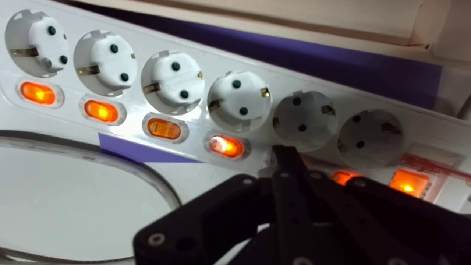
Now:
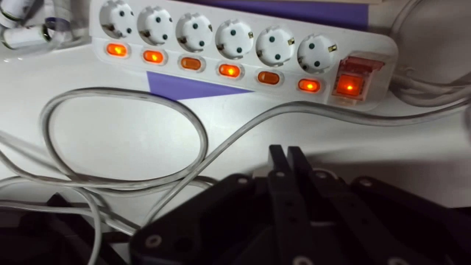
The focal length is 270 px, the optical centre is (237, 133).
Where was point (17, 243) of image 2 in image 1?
out of view
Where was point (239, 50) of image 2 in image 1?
[243, 111]
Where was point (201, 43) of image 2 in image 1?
[184, 94]
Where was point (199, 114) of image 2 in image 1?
[174, 184]
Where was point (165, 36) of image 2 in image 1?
[124, 77]
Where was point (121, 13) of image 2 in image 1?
[50, 30]
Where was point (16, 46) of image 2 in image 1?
out of view
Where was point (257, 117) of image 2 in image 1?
hidden
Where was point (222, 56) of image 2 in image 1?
[216, 121]
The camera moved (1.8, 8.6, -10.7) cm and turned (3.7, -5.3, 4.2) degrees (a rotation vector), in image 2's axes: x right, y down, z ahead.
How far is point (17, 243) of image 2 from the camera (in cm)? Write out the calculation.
In image 1: out of view, so can't triangulate
Depth by eye ≈ 37.2 cm
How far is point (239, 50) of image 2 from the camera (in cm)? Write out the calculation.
In image 1: (243, 111)
Lens distortion: small
Corrected for the turn = (243, 111) rotated by (-3.7, 5.3, -4.2) degrees = (267, 127)
Parallax in y = 127 - 50 = 77 px
Pixels from centre = 127 - 133 = -6 px
Depth = (focal length * move down - pixels from centre * move ahead) / parallax = (270 * 8.6 - (-6) * (-10.7)) / 77 = (2322 - 64.2) / 77 = 2257.8 / 77 = 29.3 cm
